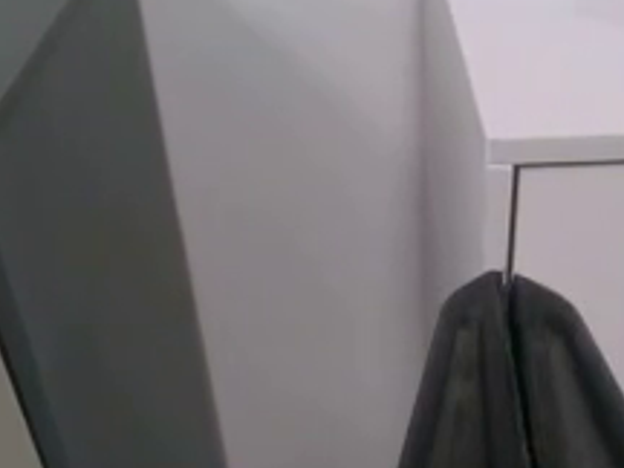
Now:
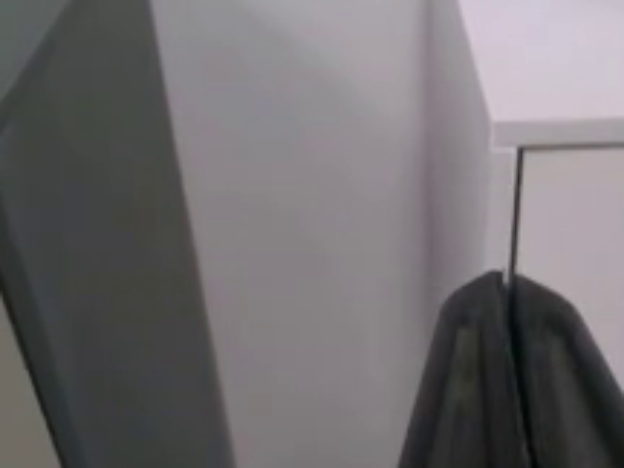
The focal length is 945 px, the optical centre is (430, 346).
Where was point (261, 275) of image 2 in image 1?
[255, 288]
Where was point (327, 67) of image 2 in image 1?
[321, 79]
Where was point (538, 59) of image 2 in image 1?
[533, 74]
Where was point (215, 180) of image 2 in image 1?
[207, 192]
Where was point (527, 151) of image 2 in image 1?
[523, 169]
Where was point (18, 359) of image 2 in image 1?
[6, 380]
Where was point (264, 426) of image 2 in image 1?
[258, 438]
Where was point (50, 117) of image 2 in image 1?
[38, 133]
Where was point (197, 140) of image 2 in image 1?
[190, 152]
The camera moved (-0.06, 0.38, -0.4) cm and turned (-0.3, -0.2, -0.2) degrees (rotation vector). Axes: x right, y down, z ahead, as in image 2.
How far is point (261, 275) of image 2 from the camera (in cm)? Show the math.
Same point in image 1: (255, 288)
Lens distortion: small
Corrected for the turn = (255, 288) rotated by (0.3, 0.2, 0.2) degrees = (259, 282)
Disparity in y = 282 − 275 = 7 px, too small to triangulate
Depth by eye ≈ 45.8 cm
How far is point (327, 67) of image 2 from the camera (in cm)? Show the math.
Same point in image 1: (321, 79)
Lens distortion: small
Corrected for the turn = (321, 79) rotated by (0.3, 0.2, 0.2) degrees = (325, 73)
Disparity in y = 73 − 67 = 6 px, too small to triangulate
Depth by eye ≈ 39.6 cm
